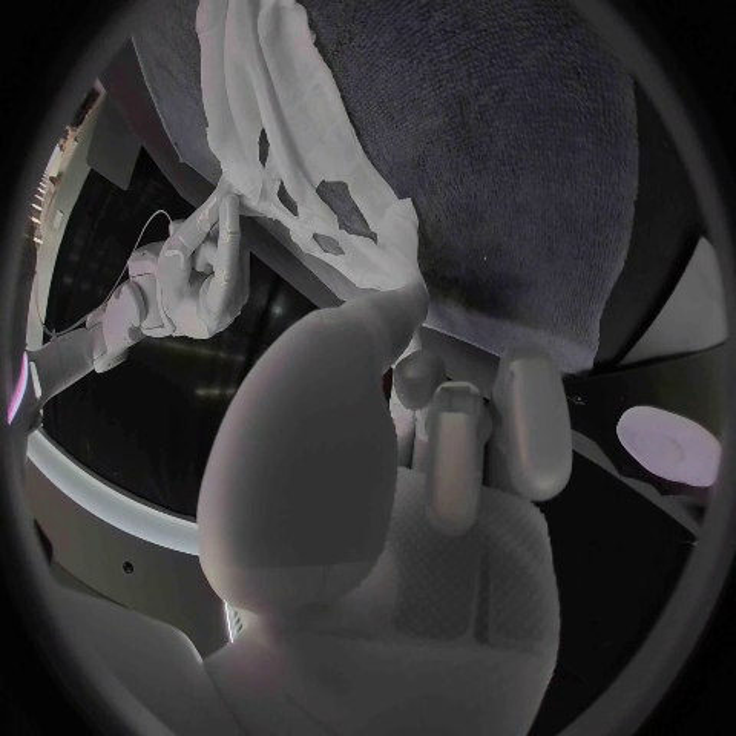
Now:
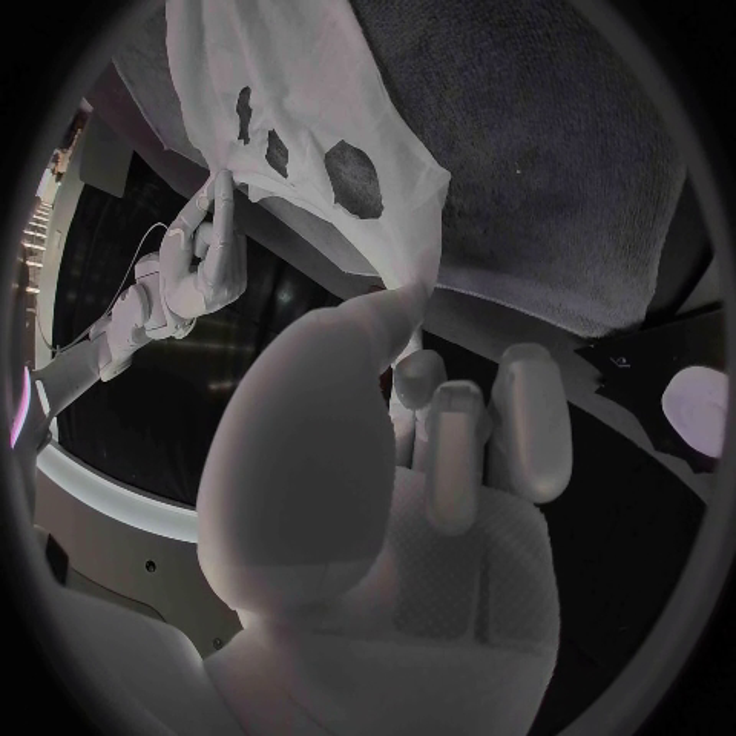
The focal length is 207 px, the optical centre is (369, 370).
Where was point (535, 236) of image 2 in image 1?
[501, 295]
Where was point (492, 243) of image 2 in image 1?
[467, 295]
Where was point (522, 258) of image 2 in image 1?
[491, 309]
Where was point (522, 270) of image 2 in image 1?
[491, 318]
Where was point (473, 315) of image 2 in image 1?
[453, 348]
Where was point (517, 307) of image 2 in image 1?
[490, 346]
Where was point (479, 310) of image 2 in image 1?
[458, 345]
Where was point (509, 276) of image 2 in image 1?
[482, 321]
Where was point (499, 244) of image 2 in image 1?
[472, 297]
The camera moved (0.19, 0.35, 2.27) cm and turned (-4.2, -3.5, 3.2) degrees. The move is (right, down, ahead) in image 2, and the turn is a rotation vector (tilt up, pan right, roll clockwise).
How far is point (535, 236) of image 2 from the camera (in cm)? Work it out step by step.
Same point in image 1: (501, 295)
Lens distortion: too large to triangulate
Depth ~ 6.5 cm
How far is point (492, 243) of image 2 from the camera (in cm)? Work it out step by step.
Same point in image 1: (467, 295)
Lens distortion: too large to triangulate
Depth ~ 8.9 cm
